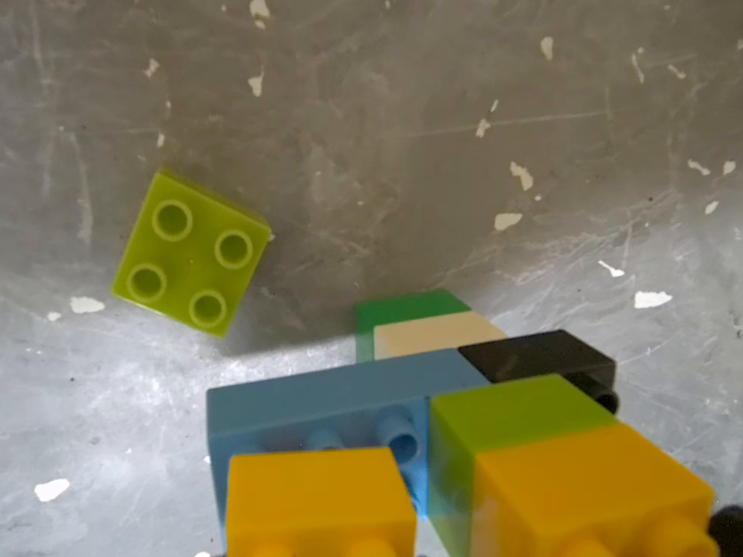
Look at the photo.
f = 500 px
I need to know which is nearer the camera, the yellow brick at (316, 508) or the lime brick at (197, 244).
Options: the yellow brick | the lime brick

the yellow brick

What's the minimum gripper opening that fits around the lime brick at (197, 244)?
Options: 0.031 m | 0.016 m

0.031 m

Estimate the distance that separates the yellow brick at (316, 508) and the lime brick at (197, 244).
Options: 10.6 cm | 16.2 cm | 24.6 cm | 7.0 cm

7.0 cm

